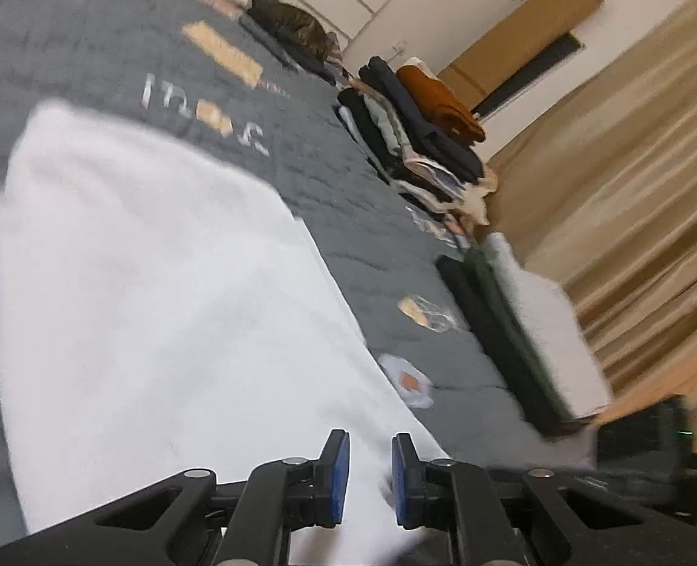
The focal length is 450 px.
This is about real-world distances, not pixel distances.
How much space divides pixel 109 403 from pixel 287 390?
0.330 feet

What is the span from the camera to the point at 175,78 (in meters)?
0.52

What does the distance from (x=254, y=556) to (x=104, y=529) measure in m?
0.03

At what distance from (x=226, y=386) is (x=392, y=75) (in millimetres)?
971

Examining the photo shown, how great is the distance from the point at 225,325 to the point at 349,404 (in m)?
0.09

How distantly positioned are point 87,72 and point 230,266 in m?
0.30

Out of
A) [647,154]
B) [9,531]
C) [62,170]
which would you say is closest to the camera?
[9,531]

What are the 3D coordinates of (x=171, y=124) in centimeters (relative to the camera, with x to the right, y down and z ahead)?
(-18.5, -17.0, 43.2)

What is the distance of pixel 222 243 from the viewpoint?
0.912ft

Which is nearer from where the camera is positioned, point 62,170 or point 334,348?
point 62,170

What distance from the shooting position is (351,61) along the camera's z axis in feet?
6.50

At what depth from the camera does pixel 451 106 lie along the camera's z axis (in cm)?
93.7

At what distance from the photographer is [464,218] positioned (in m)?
1.88

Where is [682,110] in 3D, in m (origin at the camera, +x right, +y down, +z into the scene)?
(1.298, -0.736, 1.347)

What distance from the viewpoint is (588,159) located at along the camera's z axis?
1.58 m

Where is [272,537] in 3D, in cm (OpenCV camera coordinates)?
(-1.3, 4.1, 6.5)

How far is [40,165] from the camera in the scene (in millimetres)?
204

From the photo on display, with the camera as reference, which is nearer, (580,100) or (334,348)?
(334,348)

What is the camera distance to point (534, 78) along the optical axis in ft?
6.18

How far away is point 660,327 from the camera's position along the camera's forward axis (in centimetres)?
124.5

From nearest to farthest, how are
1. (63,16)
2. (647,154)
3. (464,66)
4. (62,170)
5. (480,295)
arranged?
1. (62,170)
2. (63,16)
3. (480,295)
4. (647,154)
5. (464,66)

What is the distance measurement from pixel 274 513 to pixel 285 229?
27.2cm
